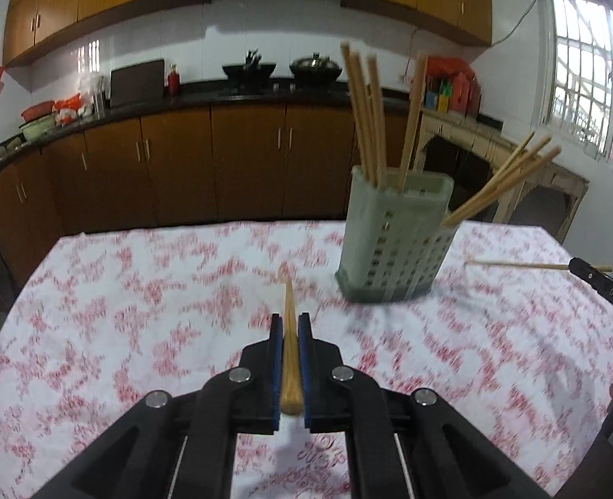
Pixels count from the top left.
**Question:** Find the depth of point column 336, row 475. A rough figure will do. Tell me briefly.
**Answer:** That's 16 centimetres.

**Question:** Point column 153, row 352 vs point column 206, row 218: is the first one nearer the camera? Reply YES or NO.
**Answer:** YES.

**Question:** Tell me the distance between point column 103, row 307 and point column 85, row 101. A rough figure will do. Tell me briefly.
**Answer:** Looks like 200 centimetres.

